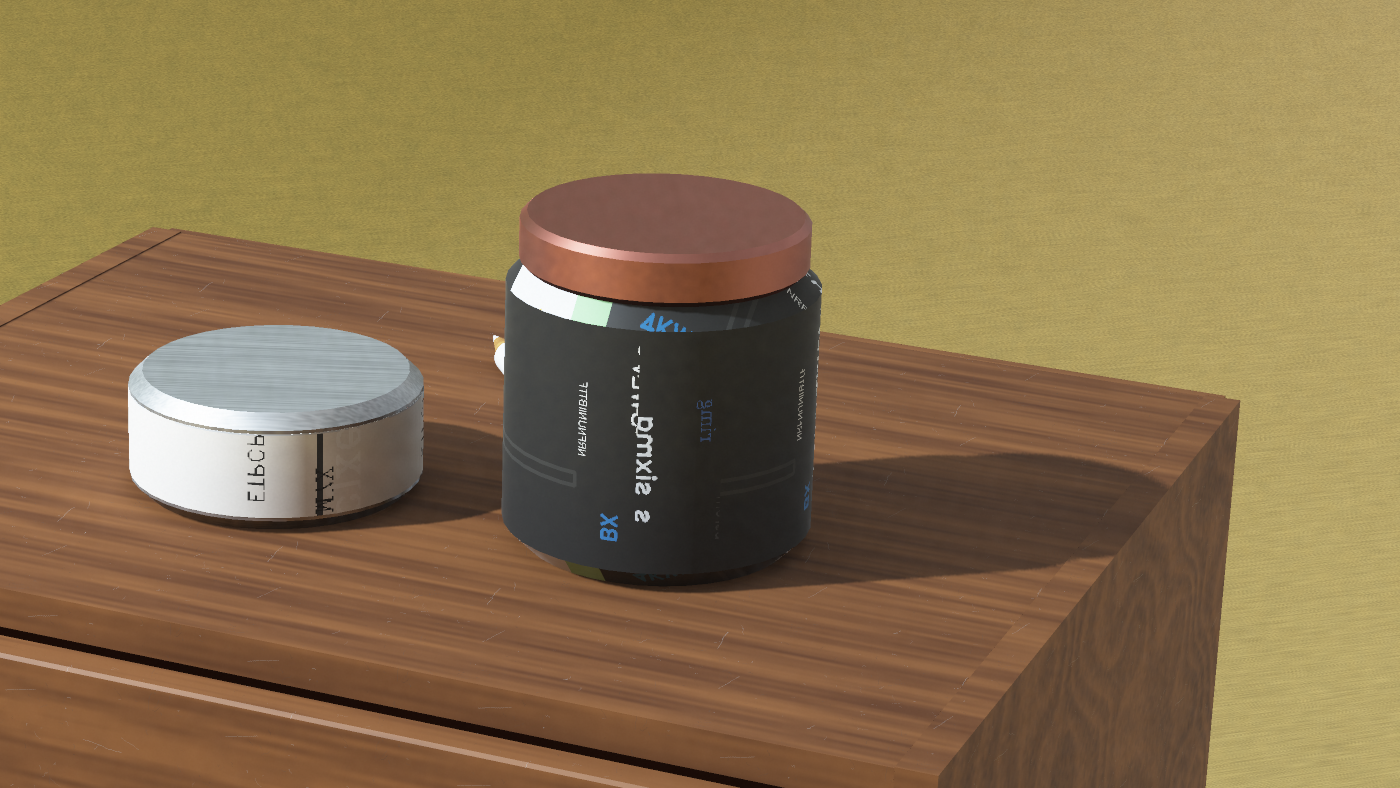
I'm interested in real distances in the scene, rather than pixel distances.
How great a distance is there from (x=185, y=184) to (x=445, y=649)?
2086 millimetres

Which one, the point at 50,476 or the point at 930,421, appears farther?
the point at 930,421

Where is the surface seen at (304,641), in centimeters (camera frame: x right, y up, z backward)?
(-10.4, -6.5, -95.2)

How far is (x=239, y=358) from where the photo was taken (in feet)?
3.46

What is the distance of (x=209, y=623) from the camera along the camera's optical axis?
96.1cm

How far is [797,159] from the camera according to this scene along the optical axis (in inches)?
123.09

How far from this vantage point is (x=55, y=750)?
3.192 feet

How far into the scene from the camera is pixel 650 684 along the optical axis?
0.93 metres

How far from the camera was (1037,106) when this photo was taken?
332.1 centimetres

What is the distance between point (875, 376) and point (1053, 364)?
1484mm

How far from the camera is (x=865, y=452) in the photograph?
1.10m

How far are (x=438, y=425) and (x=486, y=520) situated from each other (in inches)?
3.13

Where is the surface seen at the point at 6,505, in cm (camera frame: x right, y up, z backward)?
(-19.8, -3.2, -103.5)

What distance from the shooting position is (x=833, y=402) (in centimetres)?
114.2

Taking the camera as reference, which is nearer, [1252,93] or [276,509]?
[276,509]

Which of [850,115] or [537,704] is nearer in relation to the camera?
[537,704]

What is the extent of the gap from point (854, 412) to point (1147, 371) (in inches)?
59.89

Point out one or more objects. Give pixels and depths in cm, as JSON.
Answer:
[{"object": "jar", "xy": [660, 378], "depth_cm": 96.9}]
